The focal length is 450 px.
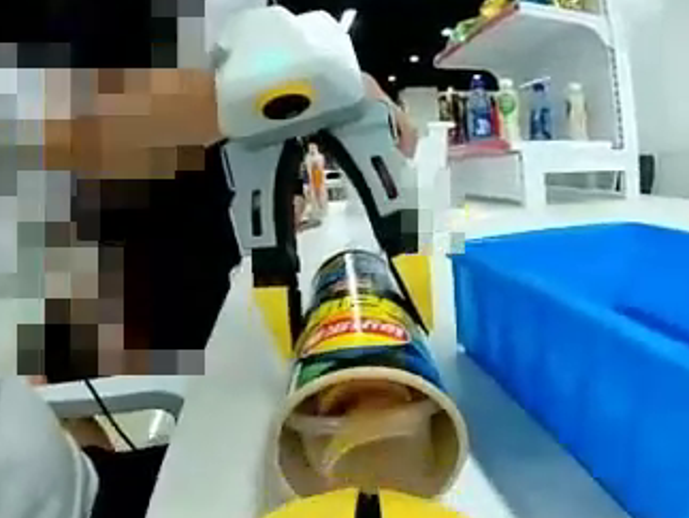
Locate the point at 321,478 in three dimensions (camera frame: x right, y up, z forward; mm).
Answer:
(-10, -81, 153)

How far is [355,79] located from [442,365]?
0.185 meters

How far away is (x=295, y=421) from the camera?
0.151m

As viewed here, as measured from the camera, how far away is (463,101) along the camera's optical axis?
133.9cm

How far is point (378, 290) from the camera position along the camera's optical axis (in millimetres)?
223

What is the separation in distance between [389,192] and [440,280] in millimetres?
273

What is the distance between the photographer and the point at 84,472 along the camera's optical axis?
253 mm

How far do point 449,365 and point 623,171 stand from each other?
1.101m

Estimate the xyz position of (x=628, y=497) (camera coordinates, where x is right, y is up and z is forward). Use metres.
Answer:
(0.103, -0.088, 0.124)

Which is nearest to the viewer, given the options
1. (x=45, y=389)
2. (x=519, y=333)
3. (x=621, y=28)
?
(x=519, y=333)

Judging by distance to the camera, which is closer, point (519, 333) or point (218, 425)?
point (519, 333)

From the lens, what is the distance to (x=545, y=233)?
29.2 cm

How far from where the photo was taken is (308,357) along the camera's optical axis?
0.165 meters

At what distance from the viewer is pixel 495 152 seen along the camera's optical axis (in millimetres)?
1095

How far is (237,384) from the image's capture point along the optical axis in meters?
0.292

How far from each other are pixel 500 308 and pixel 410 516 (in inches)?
5.91

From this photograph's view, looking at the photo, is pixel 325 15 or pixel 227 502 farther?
pixel 325 15
